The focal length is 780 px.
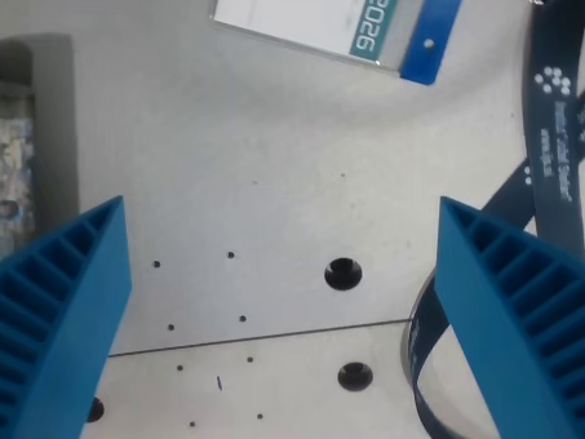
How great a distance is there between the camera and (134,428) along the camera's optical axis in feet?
1.362

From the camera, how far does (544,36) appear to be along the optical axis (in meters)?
0.324

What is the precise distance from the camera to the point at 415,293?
1.256 ft

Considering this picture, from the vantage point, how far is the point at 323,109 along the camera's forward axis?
1.118ft

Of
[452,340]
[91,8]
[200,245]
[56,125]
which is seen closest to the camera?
[91,8]

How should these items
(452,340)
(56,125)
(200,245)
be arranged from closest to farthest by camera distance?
(56,125) → (200,245) → (452,340)

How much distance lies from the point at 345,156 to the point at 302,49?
0.172 ft

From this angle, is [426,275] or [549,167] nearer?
[549,167]

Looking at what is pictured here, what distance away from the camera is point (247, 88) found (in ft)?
1.104

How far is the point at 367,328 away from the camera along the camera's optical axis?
1.282 ft

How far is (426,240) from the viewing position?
1.214ft

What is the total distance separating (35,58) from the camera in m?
0.330

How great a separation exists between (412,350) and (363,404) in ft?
0.164

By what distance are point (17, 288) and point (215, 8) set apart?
22.5 cm

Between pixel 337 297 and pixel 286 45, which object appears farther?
pixel 337 297

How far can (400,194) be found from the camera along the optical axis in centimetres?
35.9

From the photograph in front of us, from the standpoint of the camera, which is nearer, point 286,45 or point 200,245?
point 286,45

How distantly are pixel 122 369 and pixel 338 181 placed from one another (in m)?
0.149

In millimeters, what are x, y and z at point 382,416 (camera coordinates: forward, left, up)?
(415, -48, -104)

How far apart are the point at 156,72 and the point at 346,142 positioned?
0.289 ft

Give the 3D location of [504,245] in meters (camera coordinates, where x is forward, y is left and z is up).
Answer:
(0.131, -0.035, -0.004)

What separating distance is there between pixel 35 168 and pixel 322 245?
0.136 meters

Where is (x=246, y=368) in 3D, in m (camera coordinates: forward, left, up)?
(0.400, 0.024, -0.076)
